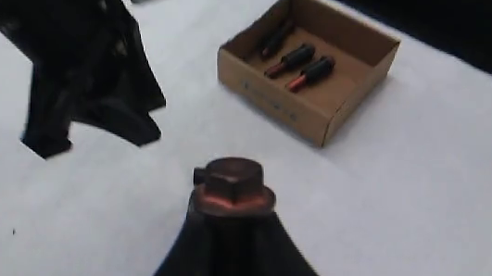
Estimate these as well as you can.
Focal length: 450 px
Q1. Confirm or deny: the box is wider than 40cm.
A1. Nope.

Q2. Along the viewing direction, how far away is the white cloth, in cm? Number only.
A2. 42.7

